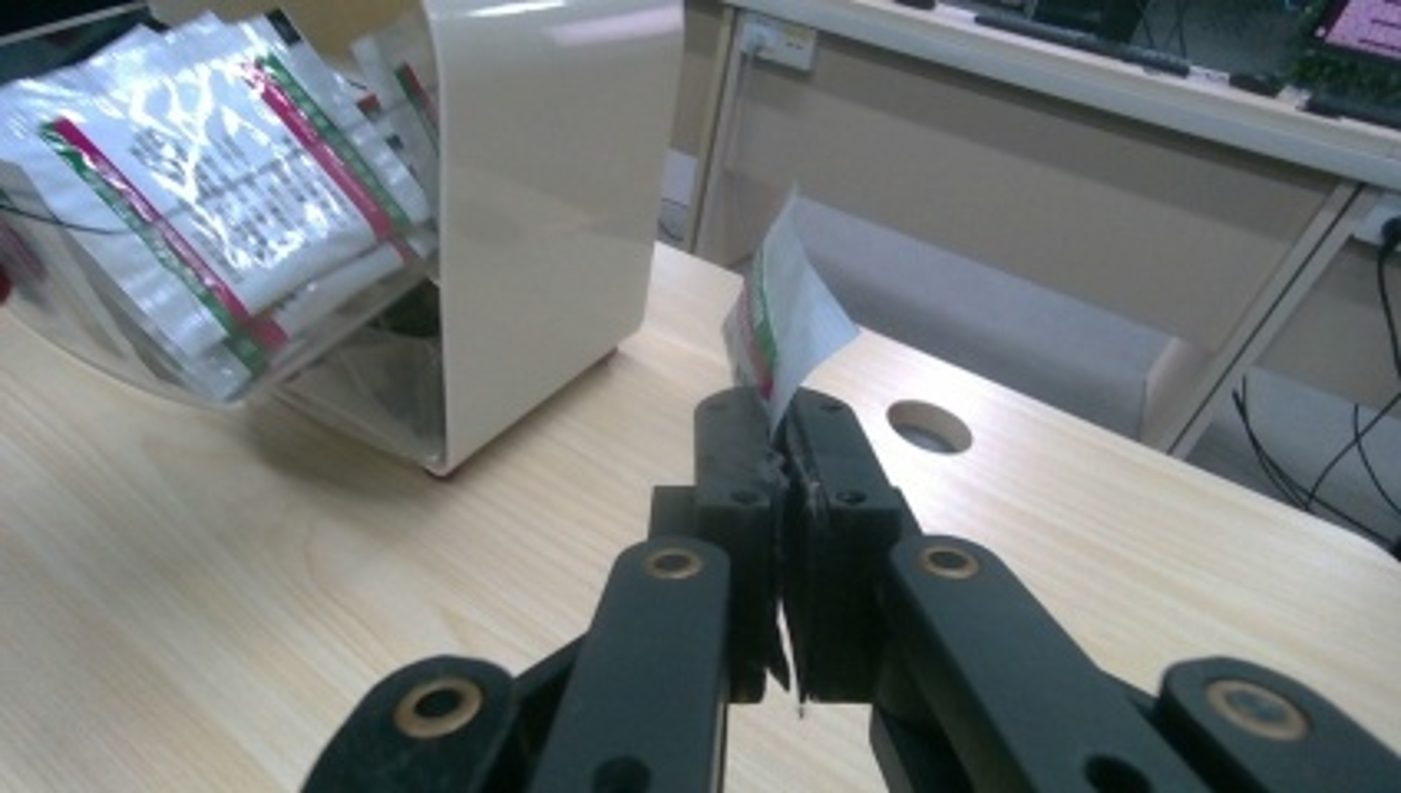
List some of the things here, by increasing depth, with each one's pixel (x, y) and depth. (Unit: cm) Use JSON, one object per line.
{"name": "white plastic storage bin", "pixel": [553, 113], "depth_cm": 25.2}
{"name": "white power outlet", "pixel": [1389, 206], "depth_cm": 114.9}
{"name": "black cable", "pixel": [1392, 229], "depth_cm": 118.1}
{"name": "white power outlet", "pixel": [791, 44], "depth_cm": 146.2}

